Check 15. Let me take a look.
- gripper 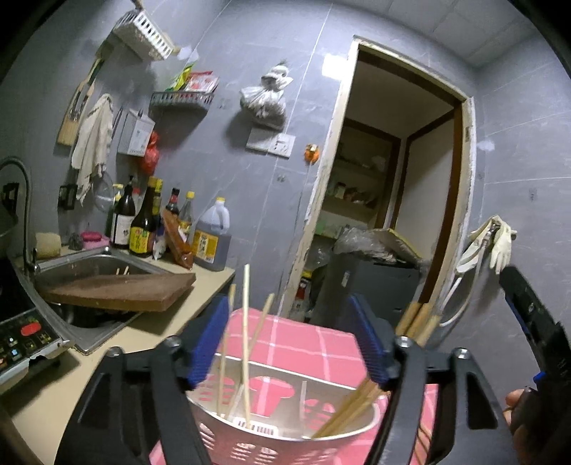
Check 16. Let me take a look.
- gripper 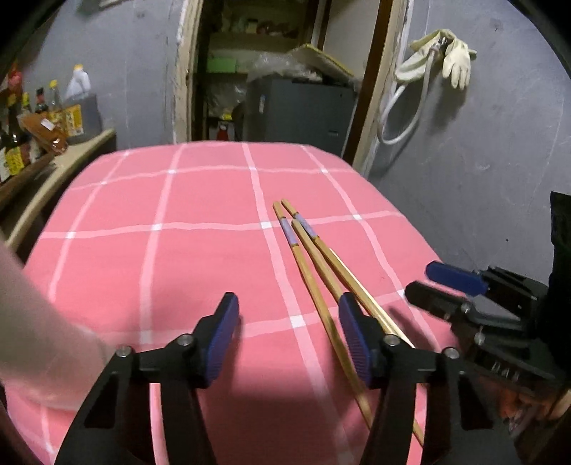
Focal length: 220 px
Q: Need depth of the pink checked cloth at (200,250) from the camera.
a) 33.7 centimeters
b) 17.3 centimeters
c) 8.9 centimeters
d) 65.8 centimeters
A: b
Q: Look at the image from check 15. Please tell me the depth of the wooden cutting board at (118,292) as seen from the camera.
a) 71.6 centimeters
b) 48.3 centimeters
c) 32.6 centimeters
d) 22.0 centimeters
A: c
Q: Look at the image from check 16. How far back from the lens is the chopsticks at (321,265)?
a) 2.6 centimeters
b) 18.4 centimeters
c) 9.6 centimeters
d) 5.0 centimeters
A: b
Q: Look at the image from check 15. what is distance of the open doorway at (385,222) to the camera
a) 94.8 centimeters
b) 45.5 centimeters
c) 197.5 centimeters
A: c
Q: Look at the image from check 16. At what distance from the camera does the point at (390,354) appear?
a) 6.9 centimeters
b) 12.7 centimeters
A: a
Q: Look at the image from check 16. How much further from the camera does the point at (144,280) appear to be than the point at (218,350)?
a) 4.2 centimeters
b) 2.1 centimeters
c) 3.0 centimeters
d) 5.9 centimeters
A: d
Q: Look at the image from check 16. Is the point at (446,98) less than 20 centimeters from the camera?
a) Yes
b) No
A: b
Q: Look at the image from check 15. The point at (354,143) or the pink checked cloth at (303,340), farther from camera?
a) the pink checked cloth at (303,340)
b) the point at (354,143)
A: b
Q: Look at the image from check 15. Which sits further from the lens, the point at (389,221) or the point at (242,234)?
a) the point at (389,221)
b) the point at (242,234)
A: a
